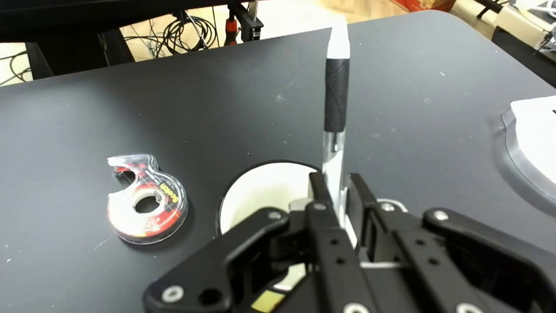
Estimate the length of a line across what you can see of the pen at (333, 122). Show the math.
Physical size ≈ 1.1 cm
Edges: (324, 122), (345, 123)
Apparent size = sqrt((345 - 324)^2 + (123 - 122)^2) = 21 px
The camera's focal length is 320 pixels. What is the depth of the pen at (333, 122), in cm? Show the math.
Depth = focal length * physical size / apparent size = 320 * 1.1 / 21 = 16.8 cm
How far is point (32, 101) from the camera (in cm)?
34.5
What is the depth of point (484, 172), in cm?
37.6
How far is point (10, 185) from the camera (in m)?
0.286
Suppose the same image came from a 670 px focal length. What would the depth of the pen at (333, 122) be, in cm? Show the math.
Depth = focal length * physical size / apparent size = 670 * 1.1 / 21 = 35.1 cm
